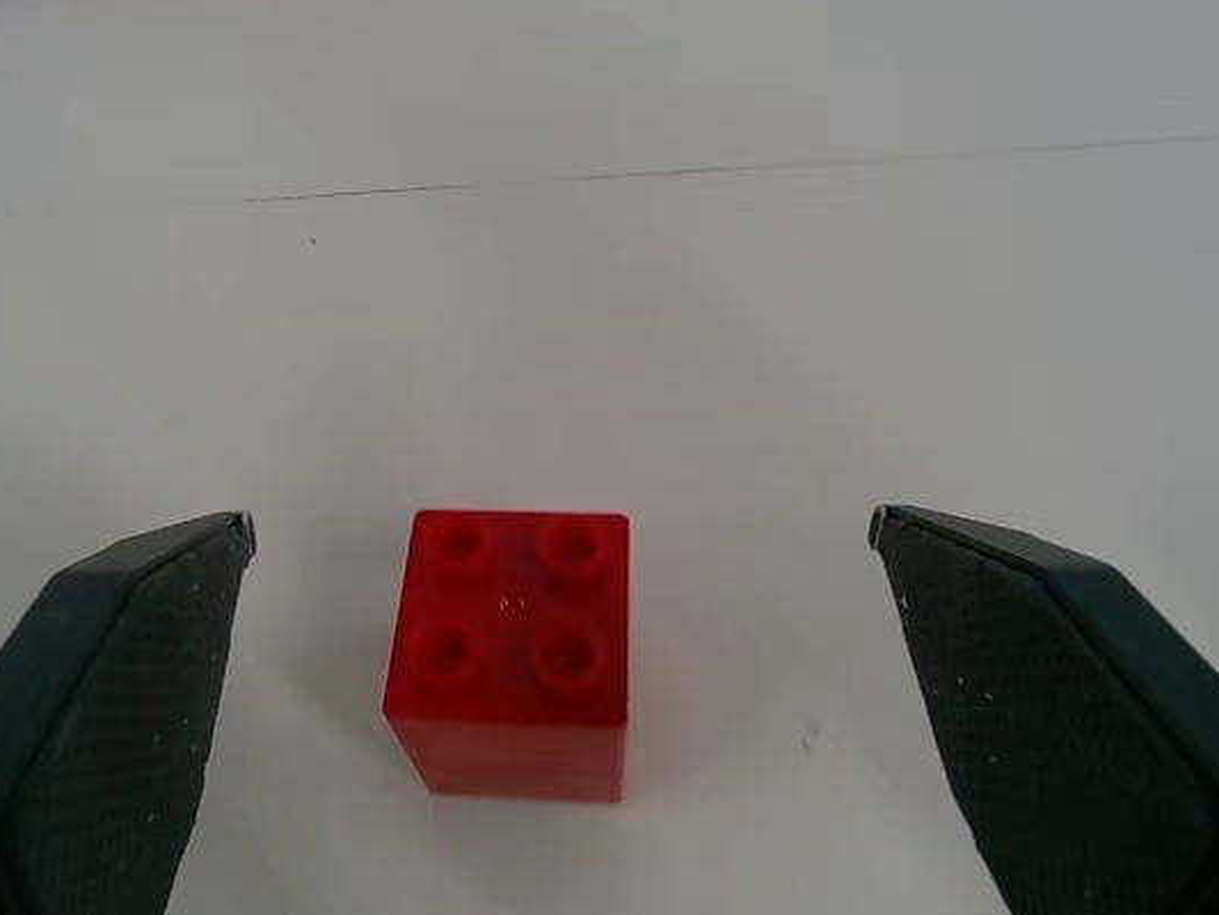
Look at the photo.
Planning a pinch grasp: is the red cube at (x=506, y=673) narrower than the 4 cm finger gap? Reply YES or NO.
YES
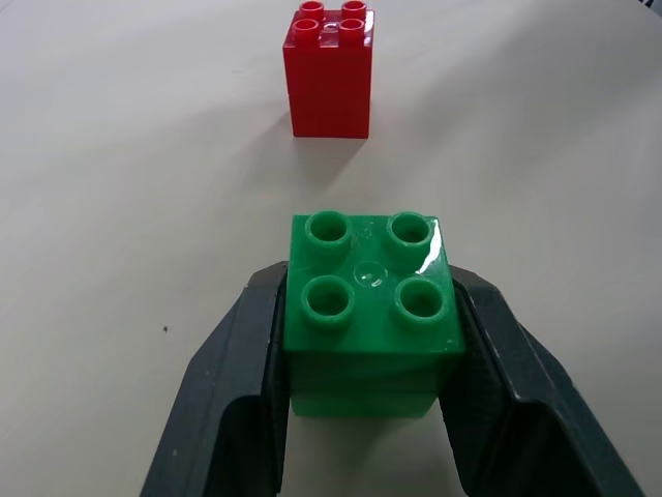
Planning a pinch grasp: is the green cube at (x=373, y=333) narrower than the 1 cm finger gap? Reply YES or NO.
NO
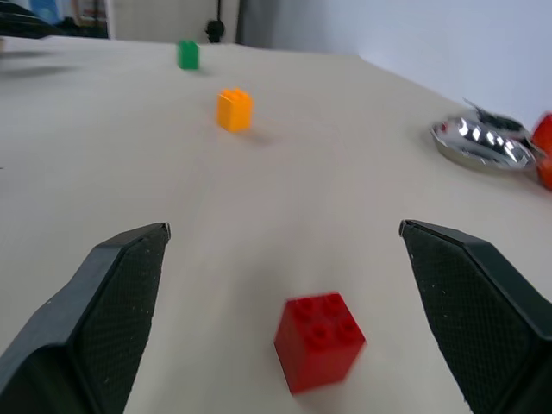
Planning a pinch grasp: is the orange-yellow cube at (x=235, y=107) narrower than the 6 cm finger gap? Reply YES or NO.
YES
